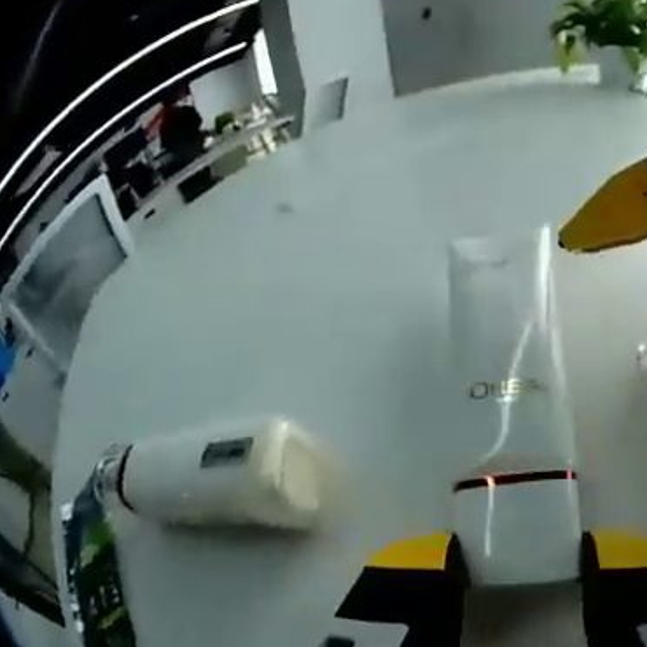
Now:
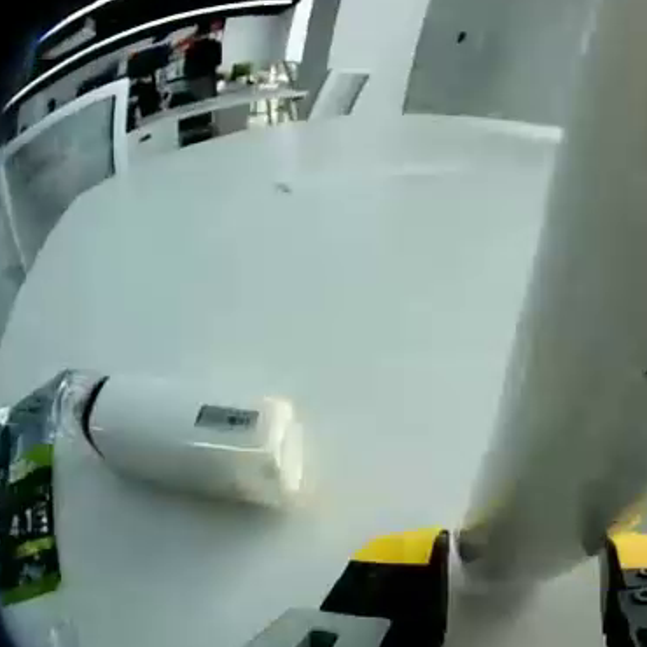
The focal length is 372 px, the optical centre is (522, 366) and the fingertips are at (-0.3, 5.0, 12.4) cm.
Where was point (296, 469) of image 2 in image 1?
[309, 486]
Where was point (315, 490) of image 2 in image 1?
[338, 500]
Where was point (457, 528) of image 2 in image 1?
[486, 514]
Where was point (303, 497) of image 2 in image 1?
[325, 512]
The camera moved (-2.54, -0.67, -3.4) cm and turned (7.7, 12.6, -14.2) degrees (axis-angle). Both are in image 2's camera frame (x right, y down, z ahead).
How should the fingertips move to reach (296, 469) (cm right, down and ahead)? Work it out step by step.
In image 1: (309, 486)
Lens distortion: large, but it has little effect on this depth
Without the rotation = (309, 486) rotated by (-7.7, -12.6, 14.2) degrees = (129, 490)
Parallax in x = 129 - 296 = -167 px
Pixels from centre = 129 - 522 = -393 px
Depth = (focal length * move right - pixels from centre * move ahead) / parallax = (372 * (-2.54) - (-393) * (-3.4)) / (-167) = (-944.88 - 1336.2) / (-167) = -2281.08 / (-167) = 13.7 cm
Right of the camera: about -9.9 cm
Down from the camera: about 4.5 cm
Offset = (right, down, depth) - fingertips = (-9.9, 4.5, 13.7) - (-0.3, 5.0, 12.4) = (-9.6, -0.5, 1.3) cm
If I closed now, would that point be between the fingertips? no
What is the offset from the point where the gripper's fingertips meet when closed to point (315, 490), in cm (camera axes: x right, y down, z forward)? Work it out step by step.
In image 1: (338, 500)
Lens distortion: large, but it has little effect on this depth
Without the rotation = (338, 500) rotated by (-7.7, -12.6, 14.2) degrees = (164, 514)
Parallax in x = 164 - 315 = -151 px
Pixels from centre = 164 - 522 = -358 px
Depth = (focal length * move right - pixels from centre * move ahead) / parallax = (372 * (-2.54) - (-358) * (-3.4)) / (-151) = (-944.88 - 1217.2) / (-151) = -2162.08 / (-151) = 14.3 cm
Right of the camera: about -9.4 cm
Down from the camera: about 5.6 cm
Offset = (right, down, depth) - fingertips = (-9.4, 5.6, 14.3) - (-0.3, 5.0, 12.4) = (-9.1, 0.6, 1.9) cm
If I closed now, would that point be between the fingertips? no
